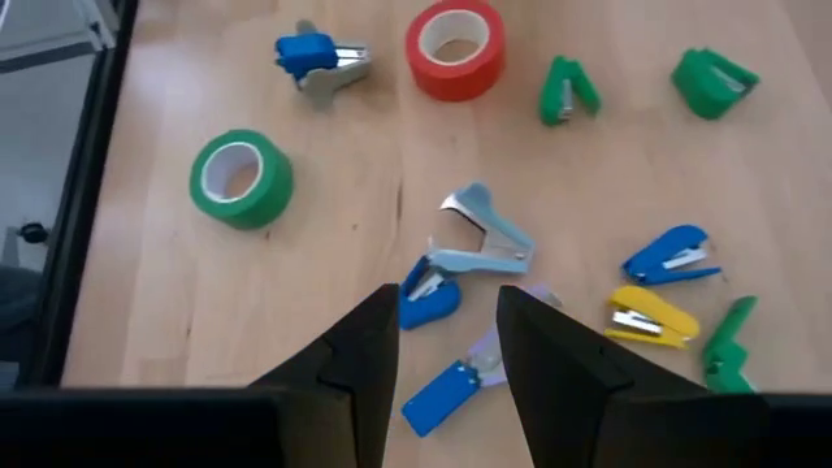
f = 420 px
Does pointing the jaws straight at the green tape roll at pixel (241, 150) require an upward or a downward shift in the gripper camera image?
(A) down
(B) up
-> (B)
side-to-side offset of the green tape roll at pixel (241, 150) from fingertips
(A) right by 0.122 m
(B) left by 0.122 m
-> (B)
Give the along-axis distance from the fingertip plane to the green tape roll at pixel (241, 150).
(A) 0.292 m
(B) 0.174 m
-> (B)
